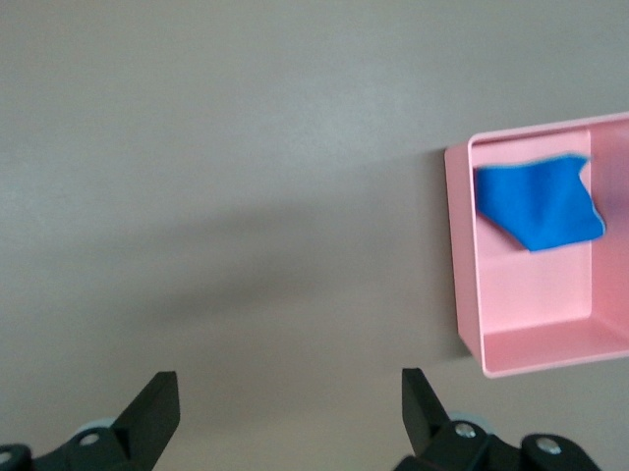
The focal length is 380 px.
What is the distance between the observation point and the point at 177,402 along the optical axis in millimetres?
152

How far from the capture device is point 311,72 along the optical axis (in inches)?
20.73

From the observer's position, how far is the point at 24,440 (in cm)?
60.5

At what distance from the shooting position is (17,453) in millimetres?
97

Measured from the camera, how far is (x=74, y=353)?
58.3cm

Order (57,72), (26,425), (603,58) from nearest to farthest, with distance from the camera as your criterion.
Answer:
(57,72)
(603,58)
(26,425)

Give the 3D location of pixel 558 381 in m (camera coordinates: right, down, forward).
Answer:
(0.409, 0.244, 0.636)

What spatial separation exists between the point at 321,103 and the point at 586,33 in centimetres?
39.1

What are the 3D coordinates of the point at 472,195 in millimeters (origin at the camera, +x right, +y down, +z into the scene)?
(194, -52, 472)

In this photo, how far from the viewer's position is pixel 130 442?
0.371 feet

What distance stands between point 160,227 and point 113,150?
0.408 ft

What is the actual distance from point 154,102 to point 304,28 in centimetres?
23.0

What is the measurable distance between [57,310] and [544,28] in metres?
0.82

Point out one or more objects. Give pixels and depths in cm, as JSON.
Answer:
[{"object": "blue cloth", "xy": [541, 200], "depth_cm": 55.3}, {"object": "pink bin", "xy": [462, 255], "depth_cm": 53.9}]

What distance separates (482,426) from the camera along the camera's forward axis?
25.31 inches

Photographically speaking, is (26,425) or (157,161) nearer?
(157,161)

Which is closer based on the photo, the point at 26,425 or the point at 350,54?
the point at 350,54

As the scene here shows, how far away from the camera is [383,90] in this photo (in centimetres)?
53.6
